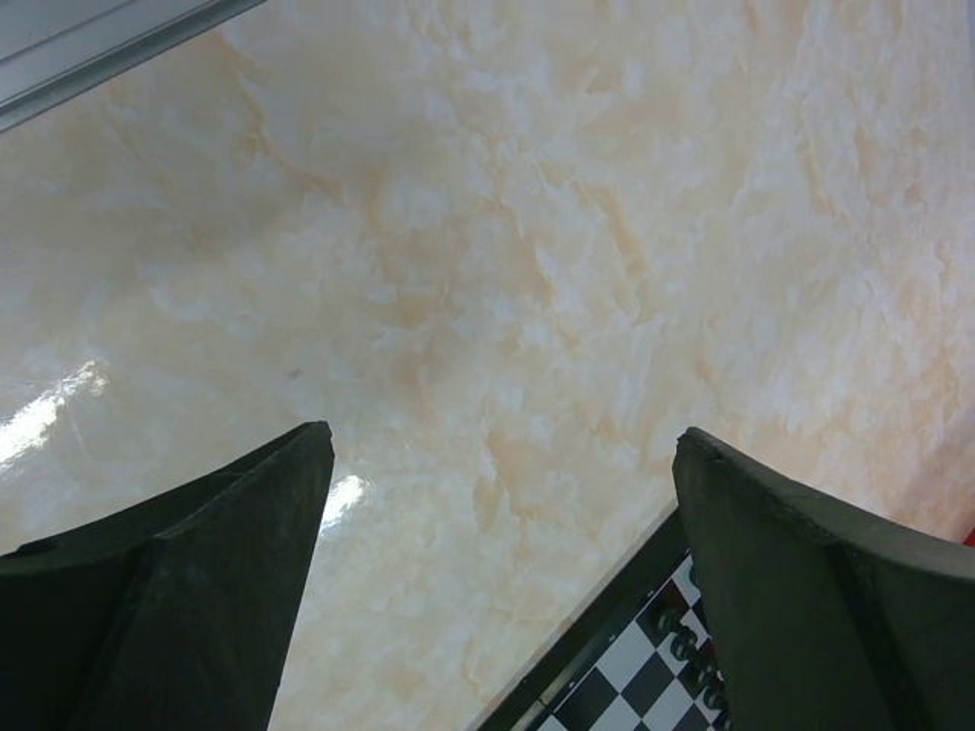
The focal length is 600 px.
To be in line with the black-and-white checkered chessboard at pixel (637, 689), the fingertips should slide 8.0 centimetres to the right.
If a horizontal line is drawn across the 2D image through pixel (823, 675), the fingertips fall above it.
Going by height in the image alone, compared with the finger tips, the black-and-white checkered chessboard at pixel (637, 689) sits lower.
